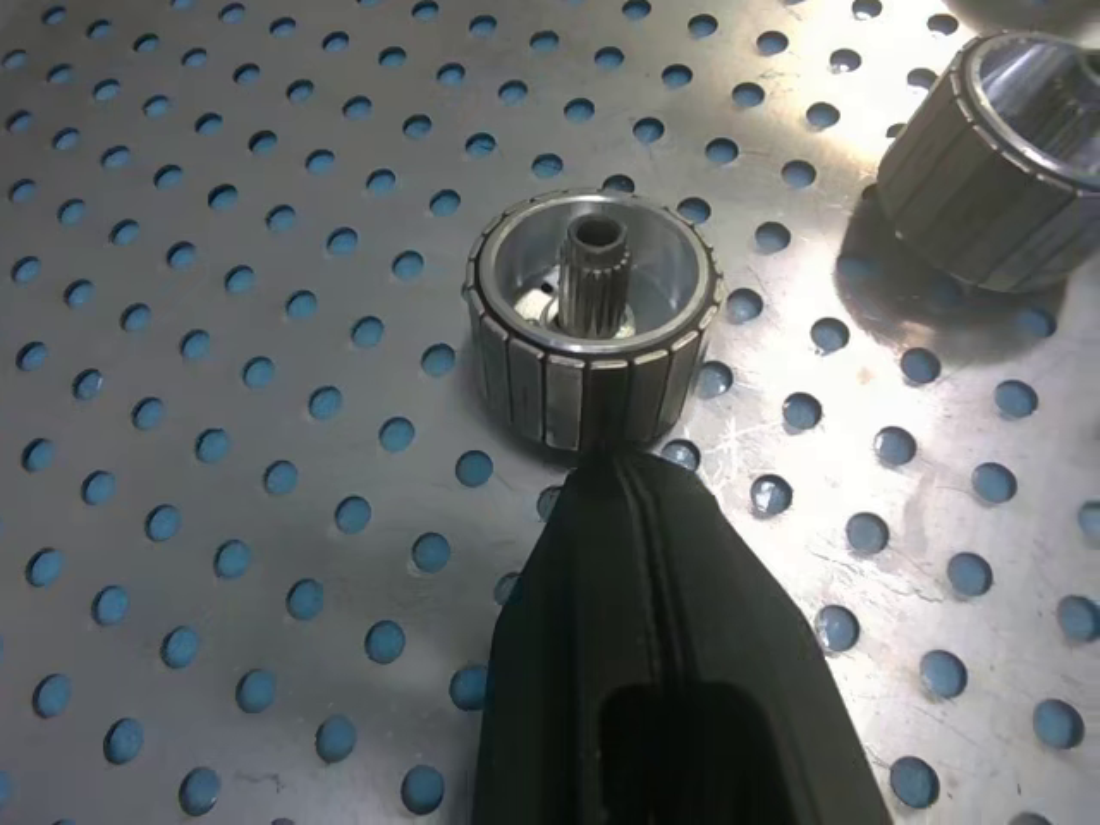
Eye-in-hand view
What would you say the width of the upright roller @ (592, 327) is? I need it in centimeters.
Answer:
The real-world width of the upright roller @ (592, 327) is close to 3.5 cm.
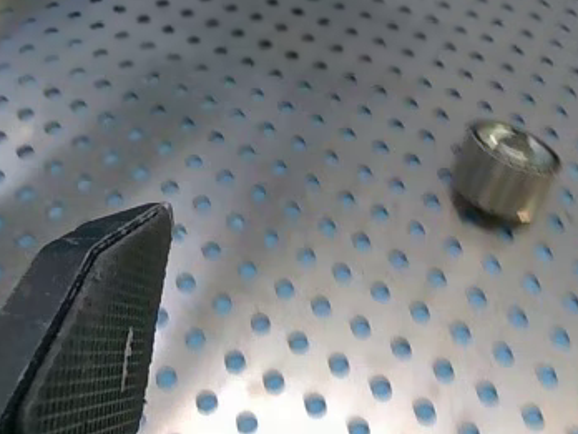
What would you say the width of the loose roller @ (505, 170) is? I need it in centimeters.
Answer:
The real-world width of the loose roller @ (505, 170) is close to 3.9 cm.
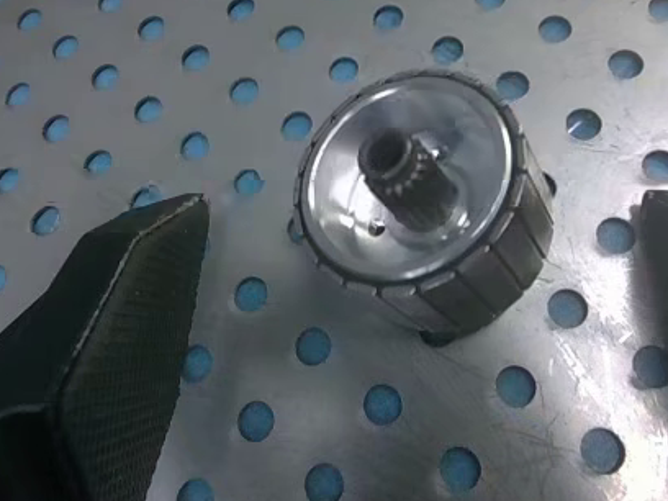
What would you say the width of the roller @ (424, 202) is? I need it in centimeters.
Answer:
The real-world width of the roller @ (424, 202) is close to 3.3 cm.
